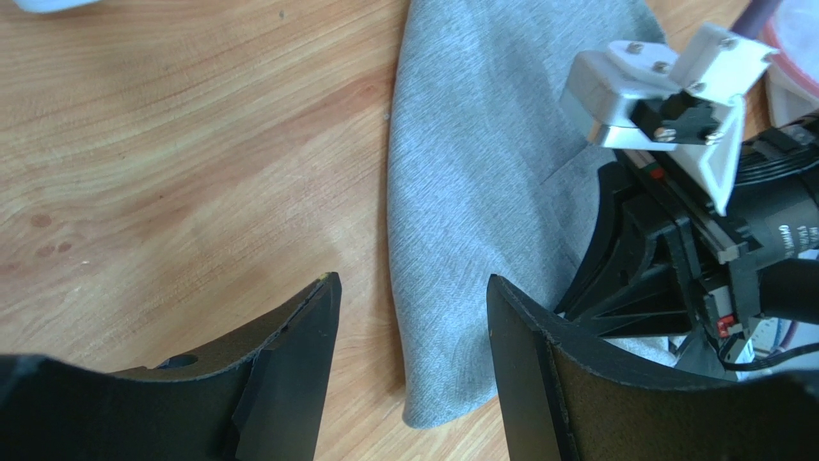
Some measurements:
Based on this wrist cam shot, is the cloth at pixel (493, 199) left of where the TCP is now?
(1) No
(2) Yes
(1) No
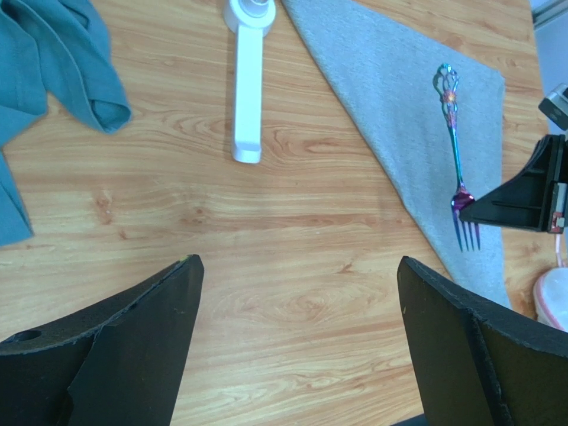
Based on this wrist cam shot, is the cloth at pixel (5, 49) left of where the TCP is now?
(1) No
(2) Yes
(2) Yes
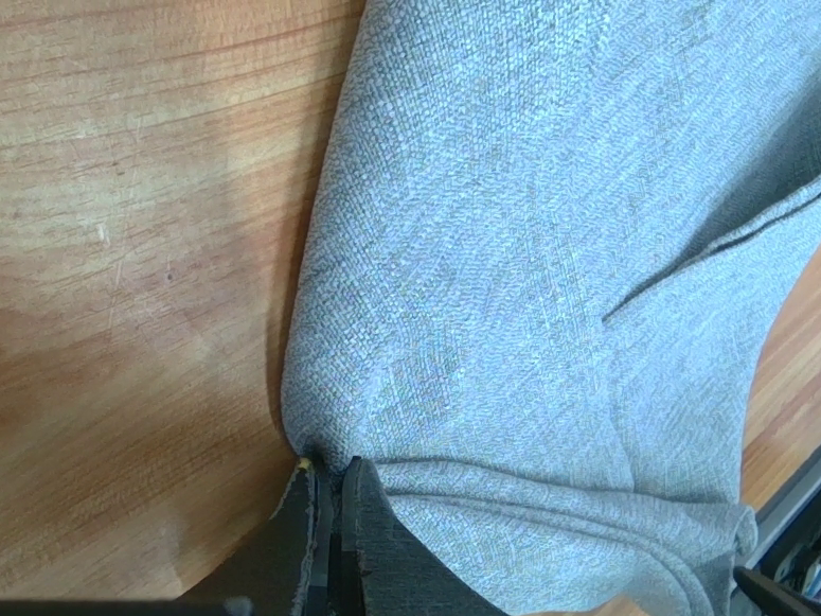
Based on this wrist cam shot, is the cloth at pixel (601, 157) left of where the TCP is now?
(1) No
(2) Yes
(1) No
